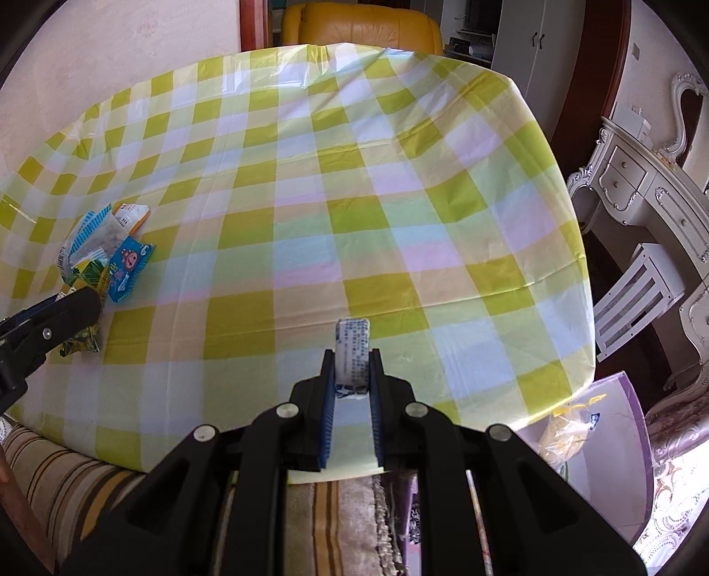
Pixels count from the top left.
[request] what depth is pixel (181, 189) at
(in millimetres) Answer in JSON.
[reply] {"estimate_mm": 305}
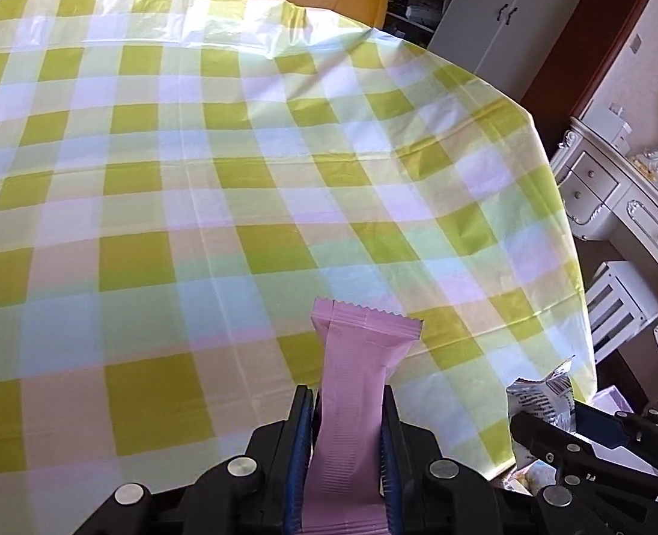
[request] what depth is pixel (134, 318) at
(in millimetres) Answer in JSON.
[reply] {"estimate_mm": 212}
